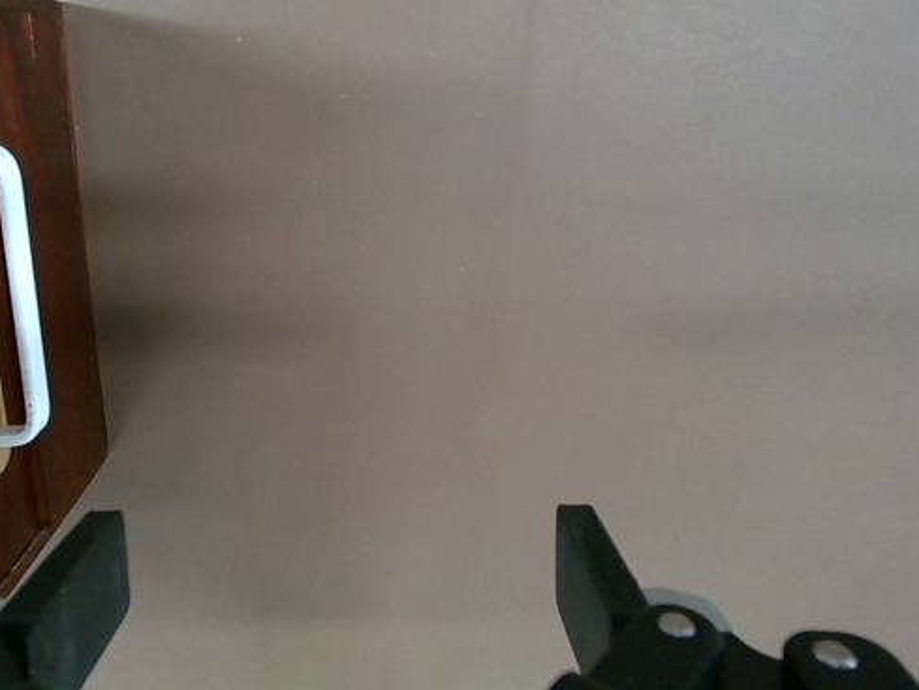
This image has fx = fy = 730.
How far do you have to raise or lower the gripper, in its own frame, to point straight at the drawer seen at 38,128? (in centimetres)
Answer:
Move the gripper 7.9 centimetres up.
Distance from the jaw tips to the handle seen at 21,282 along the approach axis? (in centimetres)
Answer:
About 24.6 centimetres.
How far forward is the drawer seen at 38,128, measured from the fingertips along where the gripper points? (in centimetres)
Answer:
Something like 32.7 centimetres.
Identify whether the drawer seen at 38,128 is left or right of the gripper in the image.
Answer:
Hmm, left.
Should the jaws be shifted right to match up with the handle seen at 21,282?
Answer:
no
